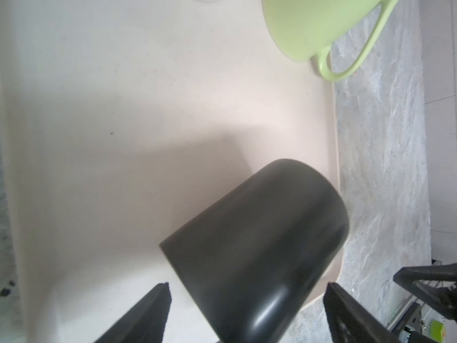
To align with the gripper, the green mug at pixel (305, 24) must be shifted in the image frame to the left.
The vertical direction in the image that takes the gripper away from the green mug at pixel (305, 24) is down.
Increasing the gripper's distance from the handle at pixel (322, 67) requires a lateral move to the left.
